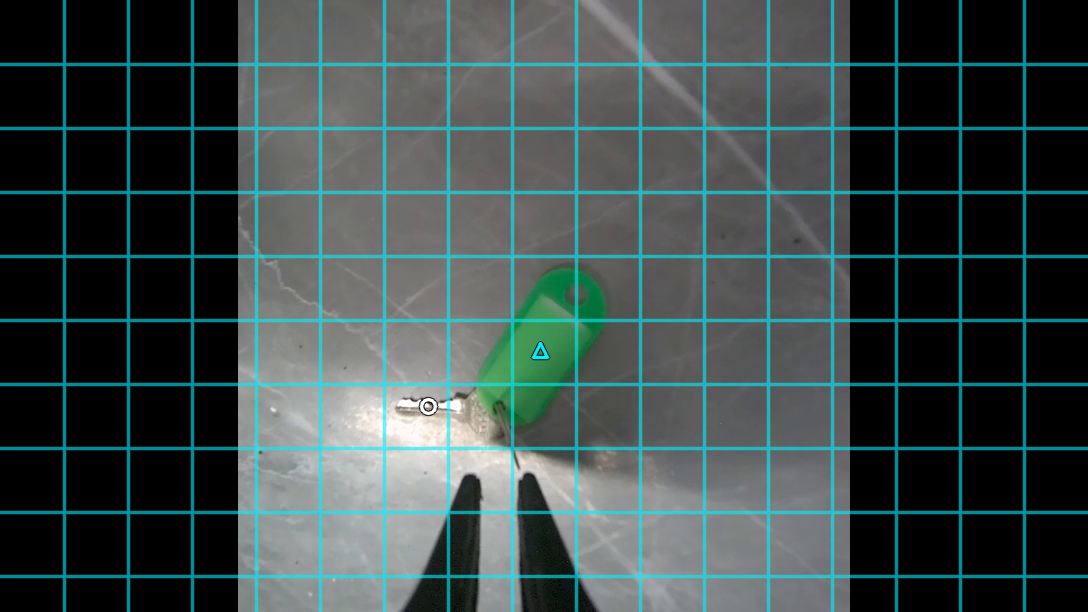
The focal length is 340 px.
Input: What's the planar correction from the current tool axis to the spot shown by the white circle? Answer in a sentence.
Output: Move 0.8 inches left and 0.3 inches up to align with the spot shown by the white circle.
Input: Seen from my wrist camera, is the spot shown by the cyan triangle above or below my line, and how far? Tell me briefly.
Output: Roughly 1.2 inches up.
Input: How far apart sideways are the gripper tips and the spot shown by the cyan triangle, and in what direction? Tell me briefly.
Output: About 0.6 inches right.
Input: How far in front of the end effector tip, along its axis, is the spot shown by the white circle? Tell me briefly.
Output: Around 0.9 inches to go.
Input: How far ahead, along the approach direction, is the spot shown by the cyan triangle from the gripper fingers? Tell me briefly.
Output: 0.8 inches in the pointing direction.
